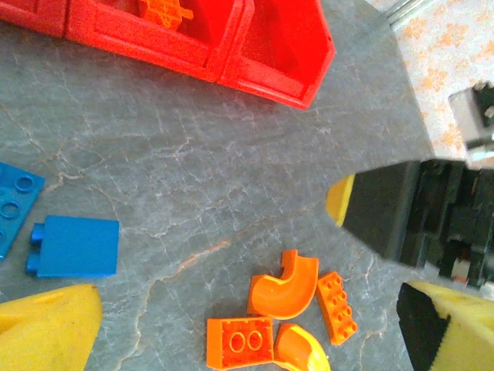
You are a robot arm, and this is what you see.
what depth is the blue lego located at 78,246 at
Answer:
The blue lego located at 78,246 lies at roughly 16.7 cm from the camera.
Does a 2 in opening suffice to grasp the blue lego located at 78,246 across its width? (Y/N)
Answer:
Y
